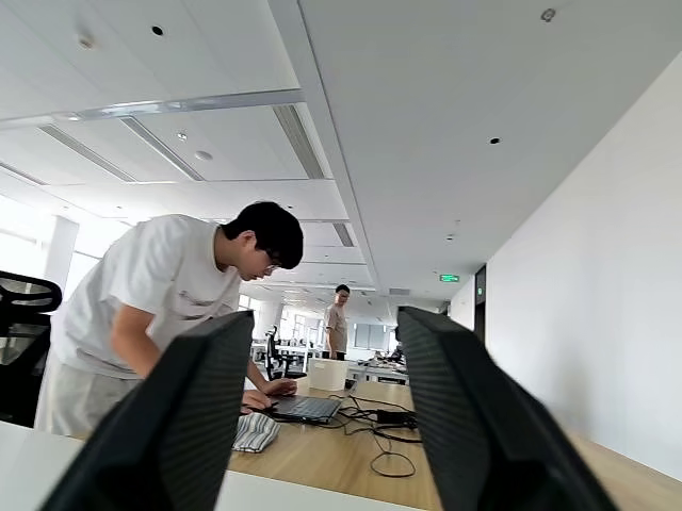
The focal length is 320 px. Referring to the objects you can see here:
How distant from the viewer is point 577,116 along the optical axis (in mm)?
1430

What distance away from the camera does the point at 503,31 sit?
1.101 meters

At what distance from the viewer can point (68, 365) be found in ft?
2.763

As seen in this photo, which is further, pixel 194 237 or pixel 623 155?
pixel 623 155

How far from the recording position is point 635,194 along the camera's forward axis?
1.289m

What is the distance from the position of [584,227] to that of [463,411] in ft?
6.527

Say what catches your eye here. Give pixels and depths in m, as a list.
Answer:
- wooden desk (352, 454): 0.587 m

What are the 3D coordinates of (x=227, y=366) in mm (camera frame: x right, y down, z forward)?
(-28, 22, 81)

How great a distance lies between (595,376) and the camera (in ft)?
4.575

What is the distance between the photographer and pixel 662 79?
119.0cm

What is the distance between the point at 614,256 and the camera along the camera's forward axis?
4.501ft

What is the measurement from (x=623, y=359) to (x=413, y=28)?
1457 mm

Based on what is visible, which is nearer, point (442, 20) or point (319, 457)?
point (319, 457)

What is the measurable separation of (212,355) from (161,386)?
12 millimetres

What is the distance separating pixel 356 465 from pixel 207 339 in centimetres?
56.1

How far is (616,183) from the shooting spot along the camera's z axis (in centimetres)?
141.5

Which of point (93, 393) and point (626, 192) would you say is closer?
point (93, 393)

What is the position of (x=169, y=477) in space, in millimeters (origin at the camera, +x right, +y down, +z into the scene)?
(-29, 35, 57)
